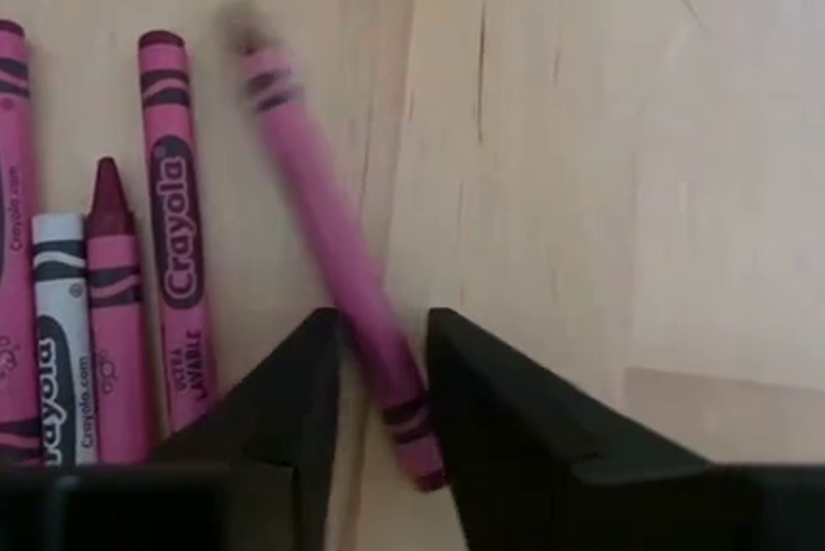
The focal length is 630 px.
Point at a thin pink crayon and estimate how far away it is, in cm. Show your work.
Location: (292, 142)
Endpoints: (235, 4), (440, 486)
Apparent size = √((440 - 235)² + (486 - 4)²) = 524 px
Real size ≈ 9.2 cm
Depth = focal length × real size / apparent size = 630 × 9.2 / 524 = 11.1 cm
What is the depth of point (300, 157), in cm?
10.8
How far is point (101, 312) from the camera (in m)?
0.095
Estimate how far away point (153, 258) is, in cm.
10.7
